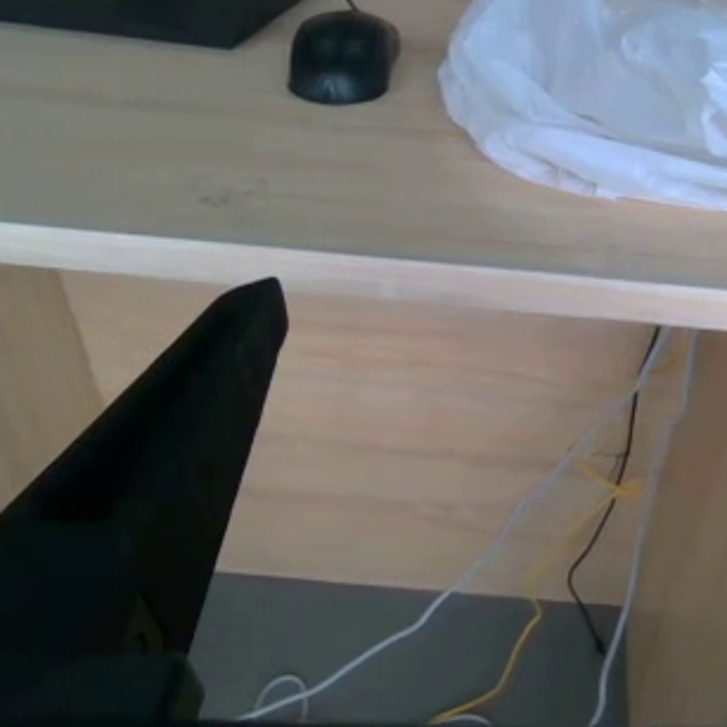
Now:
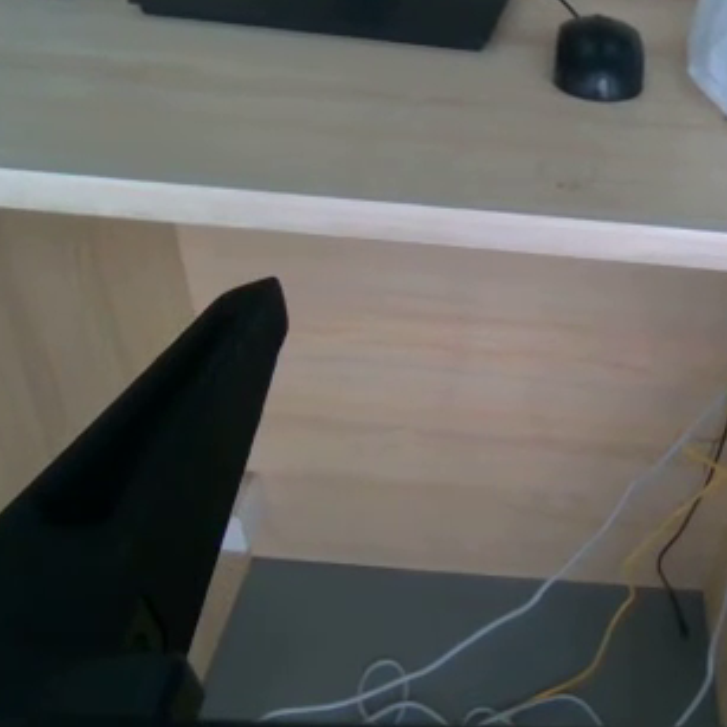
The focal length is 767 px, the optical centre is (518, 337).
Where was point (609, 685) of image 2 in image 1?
[512, 705]
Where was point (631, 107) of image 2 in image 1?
[362, 111]
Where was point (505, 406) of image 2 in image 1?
[400, 416]
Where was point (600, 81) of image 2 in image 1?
[334, 82]
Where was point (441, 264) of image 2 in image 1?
hidden
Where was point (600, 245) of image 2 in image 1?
[225, 267]
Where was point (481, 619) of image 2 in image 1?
[387, 633]
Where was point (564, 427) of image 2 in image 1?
[463, 439]
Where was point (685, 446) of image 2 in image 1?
[587, 460]
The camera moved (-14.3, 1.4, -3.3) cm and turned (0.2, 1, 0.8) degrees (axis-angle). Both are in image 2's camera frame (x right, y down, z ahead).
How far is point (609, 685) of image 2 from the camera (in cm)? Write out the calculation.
Match in image 1: (512, 705)
Lens distortion: small
Corrected for the turn = (512, 705) rotated by (-0.2, -1, -0.8) degrees = (504, 709)
Parallax in x = 504 - 609 = -105 px
Pixels from centre = 504 - 518 = -14 px
Depth = (focal length × move right - pixels from centre × move ahead) / parallax = (767 × (-14.3) - (-14) × (-3.3)) / (-105) = (-10968.1 - 46.2) / (-105) = -11014.3 / (-105) = 104.9 cm
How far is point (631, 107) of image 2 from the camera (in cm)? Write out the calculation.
Match in image 1: (362, 111)
Lens distortion: small
Corrected for the turn = (362, 111) rotated by (-0.2, -1, -0.8) degrees = (345, 115)
Parallax in x = 345 - 631 = -286 px
Pixels from centre = 345 - 518 = -173 px
Depth = (focal length × move right - pixels from centre × move ahead) / parallax = (767 × (-14.3) - (-173) × (-3.3)) / (-286) = (-10968.1 - 570.9) / (-286) = -11539 / (-286) = 40.3 cm
